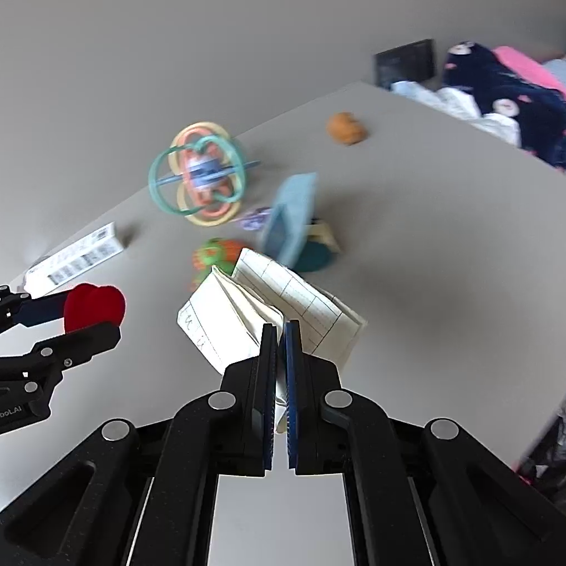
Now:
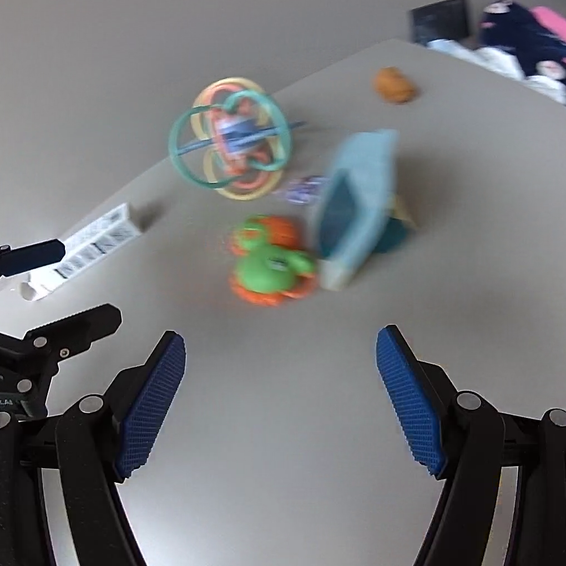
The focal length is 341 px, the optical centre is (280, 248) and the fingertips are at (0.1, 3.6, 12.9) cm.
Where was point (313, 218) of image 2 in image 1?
[260, 242]
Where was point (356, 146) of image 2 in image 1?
[292, 185]
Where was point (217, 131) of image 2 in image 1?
[187, 168]
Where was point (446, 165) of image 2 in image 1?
[382, 198]
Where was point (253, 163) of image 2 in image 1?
[217, 196]
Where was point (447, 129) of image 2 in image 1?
[388, 167]
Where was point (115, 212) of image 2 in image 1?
[102, 230]
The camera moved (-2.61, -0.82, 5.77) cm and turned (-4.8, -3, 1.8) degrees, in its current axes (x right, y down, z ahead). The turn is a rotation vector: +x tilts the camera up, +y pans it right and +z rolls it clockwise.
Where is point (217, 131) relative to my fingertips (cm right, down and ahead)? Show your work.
Match in image 1: (187, 168)
Lens distortion: too large to triangulate
Estimated depth ≈ 26.7 cm
Right of the camera ≈ -5.2 cm
Down from the camera ≈ -9.7 cm
From the fingertips = (right, down, depth) − fingertips = (-5.2, -9.7, 26.7) − (0.1, 3.6, 12.9) = (-5.3, -13.3, 13.8) cm
Would the fingertips close on that exact spot? no
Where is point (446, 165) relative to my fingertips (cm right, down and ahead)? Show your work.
Match in image 1: (382, 198)
Lens distortion: too large to triangulate
Estimated depth ≈ 25.8 cm
Right of the camera ≈ 14.1 cm
Down from the camera ≈ -7.1 cm
From the fingertips = (right, down, depth) − fingertips = (14.1, -7.1, 25.8) − (0.1, 3.6, 12.9) = (14.0, -10.7, 12.9) cm
Would the fingertips close on that exact spot? no
